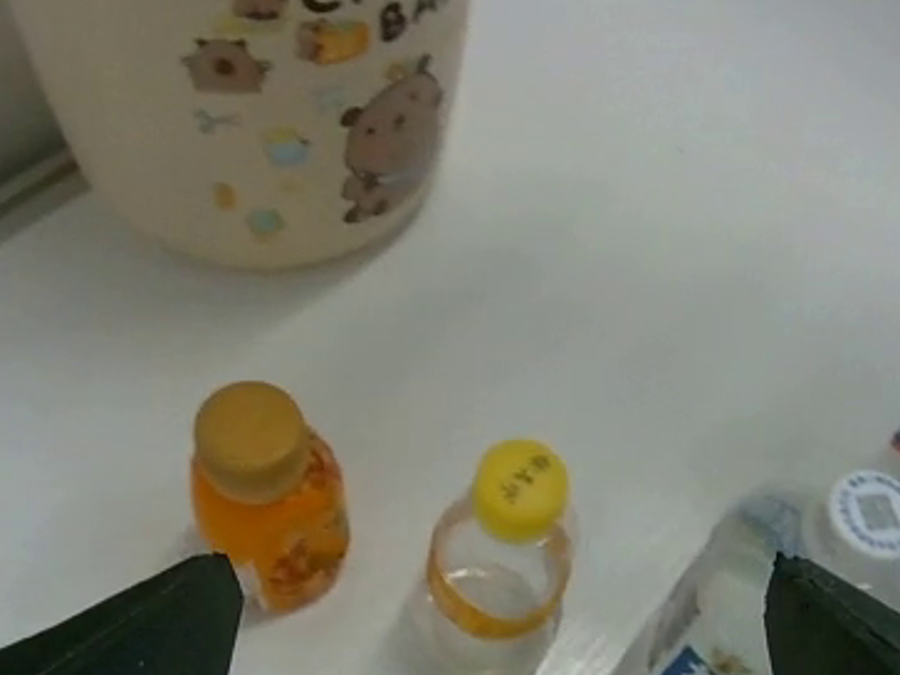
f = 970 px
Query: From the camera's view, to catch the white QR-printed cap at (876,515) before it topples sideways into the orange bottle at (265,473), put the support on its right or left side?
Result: Left.
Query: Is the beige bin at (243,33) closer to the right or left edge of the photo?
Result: Left.
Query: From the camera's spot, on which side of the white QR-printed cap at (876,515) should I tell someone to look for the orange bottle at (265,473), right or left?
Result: Left.
